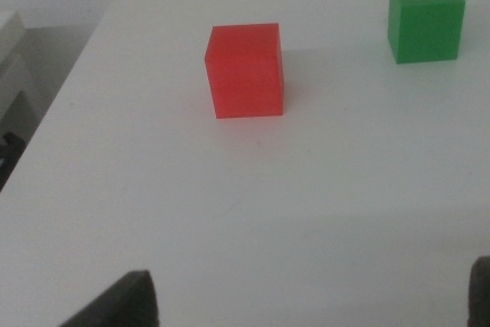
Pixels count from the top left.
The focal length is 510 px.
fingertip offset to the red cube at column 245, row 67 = 2 inches to the left / 0 inches up / 10 inches forward
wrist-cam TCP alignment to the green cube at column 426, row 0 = 4 inches to the right / 2 inches up
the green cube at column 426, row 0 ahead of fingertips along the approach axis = 13 inches
